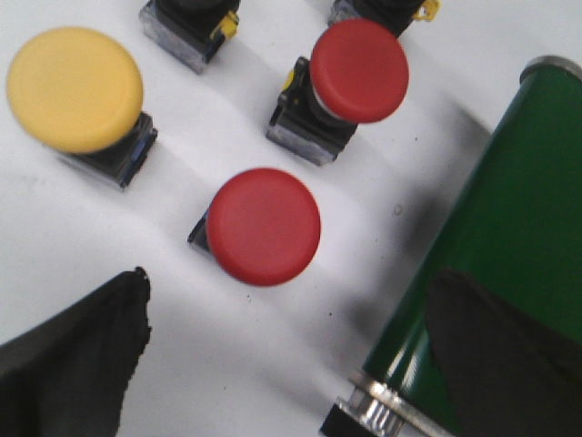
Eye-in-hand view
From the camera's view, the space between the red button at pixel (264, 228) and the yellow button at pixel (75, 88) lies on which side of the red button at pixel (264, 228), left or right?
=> left
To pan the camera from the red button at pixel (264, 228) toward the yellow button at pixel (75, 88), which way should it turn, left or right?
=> left
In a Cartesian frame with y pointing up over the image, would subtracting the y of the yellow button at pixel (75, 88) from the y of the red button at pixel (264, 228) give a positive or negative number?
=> negative
